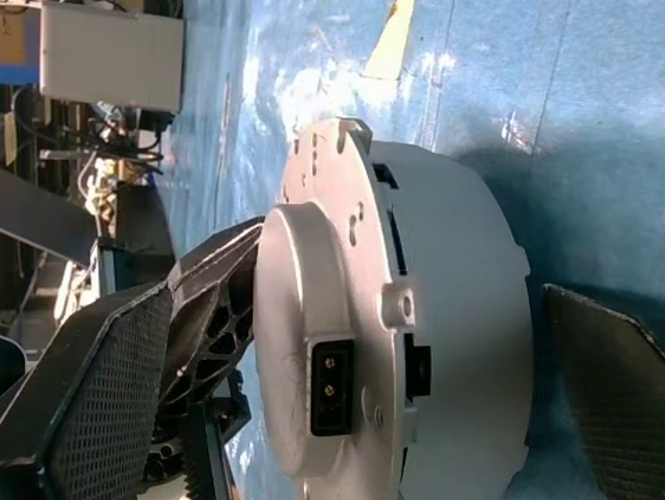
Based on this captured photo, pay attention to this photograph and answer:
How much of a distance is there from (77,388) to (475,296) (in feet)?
0.193

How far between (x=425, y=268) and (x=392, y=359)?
0.051ft

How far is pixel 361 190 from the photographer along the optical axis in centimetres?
9.0

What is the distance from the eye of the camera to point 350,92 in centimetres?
19.5

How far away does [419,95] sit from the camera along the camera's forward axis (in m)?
0.152

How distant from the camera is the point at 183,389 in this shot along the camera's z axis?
15.2cm

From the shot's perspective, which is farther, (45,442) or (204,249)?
(204,249)

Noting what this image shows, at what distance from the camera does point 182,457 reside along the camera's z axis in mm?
168

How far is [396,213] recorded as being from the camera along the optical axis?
9.0cm

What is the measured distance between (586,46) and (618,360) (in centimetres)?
5.7

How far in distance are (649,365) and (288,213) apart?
6.3 cm

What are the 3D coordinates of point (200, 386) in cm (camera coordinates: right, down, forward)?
(-3.8, 4.0, 15.6)

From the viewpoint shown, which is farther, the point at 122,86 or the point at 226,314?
the point at 122,86

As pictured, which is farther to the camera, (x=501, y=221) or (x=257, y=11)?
(x=257, y=11)

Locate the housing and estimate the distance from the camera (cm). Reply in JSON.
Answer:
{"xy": [449, 318], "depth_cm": 8.5}

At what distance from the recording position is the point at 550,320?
95 millimetres

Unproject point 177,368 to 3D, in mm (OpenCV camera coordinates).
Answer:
(-42, 32, 145)

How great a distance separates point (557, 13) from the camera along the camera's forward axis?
0.107 m
